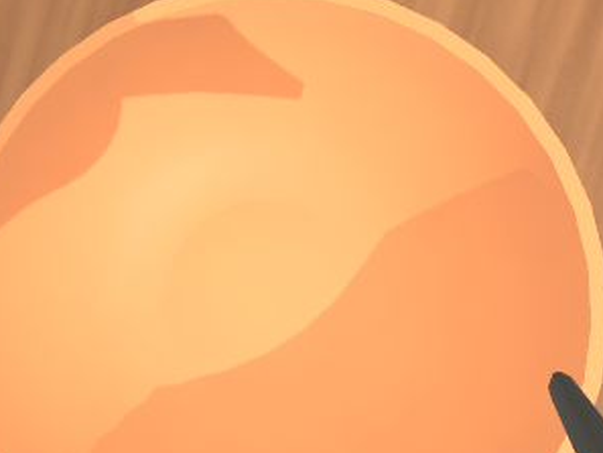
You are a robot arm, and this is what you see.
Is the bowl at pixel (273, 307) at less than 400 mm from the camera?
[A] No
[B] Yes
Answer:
[B]
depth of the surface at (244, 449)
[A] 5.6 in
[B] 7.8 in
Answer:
[B]
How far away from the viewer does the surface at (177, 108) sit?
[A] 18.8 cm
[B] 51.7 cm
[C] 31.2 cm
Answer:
[A]
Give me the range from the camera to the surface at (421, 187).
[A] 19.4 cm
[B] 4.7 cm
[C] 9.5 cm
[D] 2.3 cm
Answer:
[A]
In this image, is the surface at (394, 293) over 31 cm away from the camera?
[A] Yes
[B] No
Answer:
[B]
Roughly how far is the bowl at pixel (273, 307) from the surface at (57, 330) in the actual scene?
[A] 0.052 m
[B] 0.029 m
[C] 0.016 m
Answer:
[A]
